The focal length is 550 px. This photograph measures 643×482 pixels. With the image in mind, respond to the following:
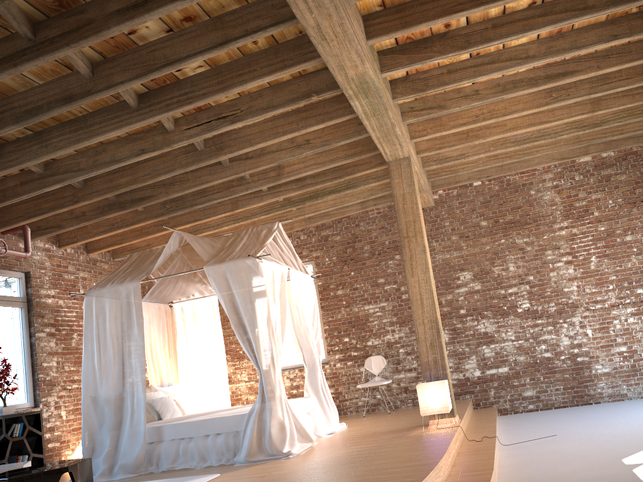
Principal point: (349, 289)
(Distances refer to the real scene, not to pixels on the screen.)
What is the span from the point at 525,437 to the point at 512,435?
228mm

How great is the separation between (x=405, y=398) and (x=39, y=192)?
587 centimetres

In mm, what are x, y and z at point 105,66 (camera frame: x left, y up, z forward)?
(1963, 1791, 4451)

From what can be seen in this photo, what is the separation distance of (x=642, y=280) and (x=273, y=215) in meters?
5.75

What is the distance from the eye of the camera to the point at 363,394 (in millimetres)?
9075

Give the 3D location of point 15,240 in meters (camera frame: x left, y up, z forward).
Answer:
(4.38, 0.64, 7.27)

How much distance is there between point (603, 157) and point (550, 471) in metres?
5.63

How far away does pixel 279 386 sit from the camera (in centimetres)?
584

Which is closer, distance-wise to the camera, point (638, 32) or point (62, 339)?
point (638, 32)

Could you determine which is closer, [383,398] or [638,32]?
[638,32]

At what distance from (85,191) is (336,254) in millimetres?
4129

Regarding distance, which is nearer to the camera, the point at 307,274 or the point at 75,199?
the point at 75,199

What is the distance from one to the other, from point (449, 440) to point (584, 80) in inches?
170

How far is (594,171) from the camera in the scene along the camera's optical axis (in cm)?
846

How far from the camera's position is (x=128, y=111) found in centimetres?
506

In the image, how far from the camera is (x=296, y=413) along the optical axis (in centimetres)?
658

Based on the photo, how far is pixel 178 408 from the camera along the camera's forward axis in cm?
707

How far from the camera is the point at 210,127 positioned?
5.49 m

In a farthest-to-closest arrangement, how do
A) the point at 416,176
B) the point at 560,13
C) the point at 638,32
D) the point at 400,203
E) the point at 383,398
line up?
the point at 383,398
the point at 416,176
the point at 400,203
the point at 638,32
the point at 560,13

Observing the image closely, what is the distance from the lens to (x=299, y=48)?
15.3 ft

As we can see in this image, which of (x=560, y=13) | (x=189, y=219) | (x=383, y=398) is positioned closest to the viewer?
(x=560, y=13)

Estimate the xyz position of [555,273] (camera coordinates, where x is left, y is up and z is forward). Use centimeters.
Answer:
(-316, 24, 848)

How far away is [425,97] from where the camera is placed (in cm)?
617
